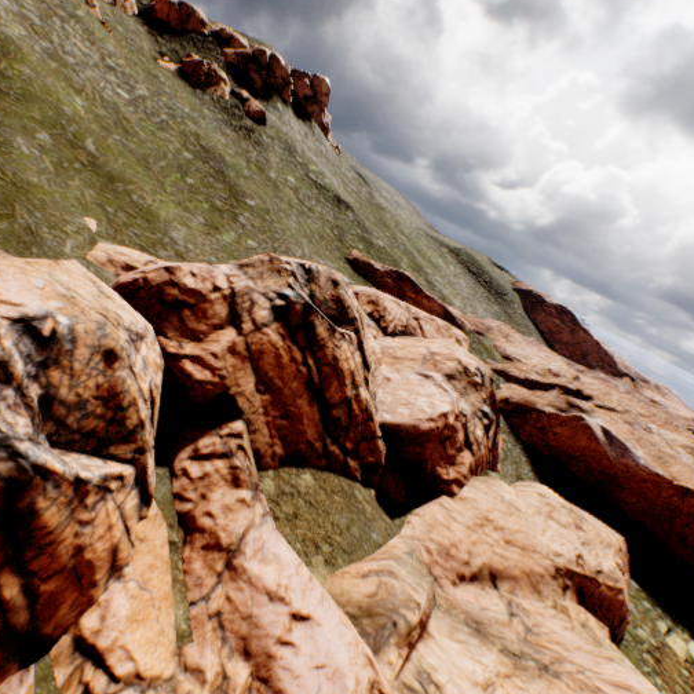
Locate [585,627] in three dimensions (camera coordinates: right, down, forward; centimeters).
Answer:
(1264, 1491, 2525)

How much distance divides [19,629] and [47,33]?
4280 centimetres

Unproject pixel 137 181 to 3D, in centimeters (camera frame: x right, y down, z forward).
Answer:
(-1514, -1198, 3014)

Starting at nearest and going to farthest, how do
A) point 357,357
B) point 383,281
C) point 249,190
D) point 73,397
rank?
point 73,397, point 357,357, point 249,190, point 383,281

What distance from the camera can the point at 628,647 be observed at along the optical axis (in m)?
30.7

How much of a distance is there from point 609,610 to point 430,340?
850 inches

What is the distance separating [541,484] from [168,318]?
35.7 m

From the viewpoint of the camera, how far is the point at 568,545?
29.4m

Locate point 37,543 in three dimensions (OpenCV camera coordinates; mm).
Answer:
(-7651, 4829, 10443)

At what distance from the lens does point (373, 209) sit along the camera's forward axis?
229 ft

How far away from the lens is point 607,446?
43611mm

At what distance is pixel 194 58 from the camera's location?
178 feet

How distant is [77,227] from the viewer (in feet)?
76.0

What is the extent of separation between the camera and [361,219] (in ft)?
198

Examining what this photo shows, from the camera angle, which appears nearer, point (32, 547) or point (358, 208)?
point (32, 547)

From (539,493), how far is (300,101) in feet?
220

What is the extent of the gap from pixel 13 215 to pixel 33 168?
5.02 m

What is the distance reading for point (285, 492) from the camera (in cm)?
2099

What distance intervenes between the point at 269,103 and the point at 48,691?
219 ft

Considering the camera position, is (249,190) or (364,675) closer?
(364,675)

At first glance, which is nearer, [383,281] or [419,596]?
[419,596]

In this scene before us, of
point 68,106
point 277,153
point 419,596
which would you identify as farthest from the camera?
point 277,153

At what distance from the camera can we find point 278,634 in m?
14.8
